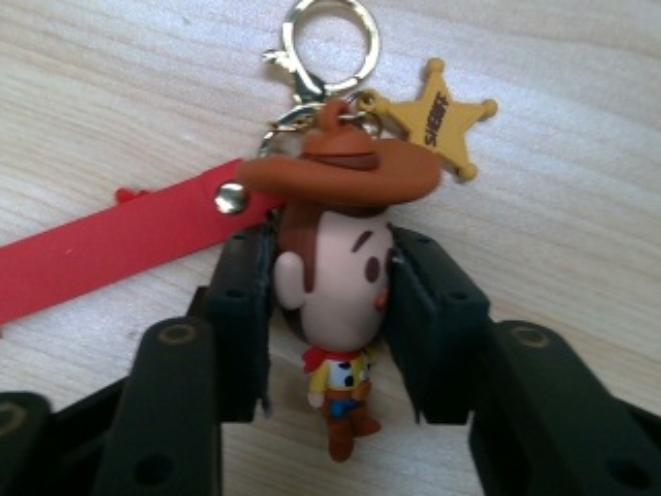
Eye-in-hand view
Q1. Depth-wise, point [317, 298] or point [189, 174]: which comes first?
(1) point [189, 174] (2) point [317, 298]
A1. 2

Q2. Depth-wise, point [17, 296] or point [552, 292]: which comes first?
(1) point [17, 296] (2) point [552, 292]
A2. 1

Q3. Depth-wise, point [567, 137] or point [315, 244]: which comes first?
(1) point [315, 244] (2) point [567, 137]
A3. 1

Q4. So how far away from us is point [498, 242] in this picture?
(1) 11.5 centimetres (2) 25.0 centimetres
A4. 1

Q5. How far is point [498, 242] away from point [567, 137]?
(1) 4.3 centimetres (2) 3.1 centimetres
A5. 2

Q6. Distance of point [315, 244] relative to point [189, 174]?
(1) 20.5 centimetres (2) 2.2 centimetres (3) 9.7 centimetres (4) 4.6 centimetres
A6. 4

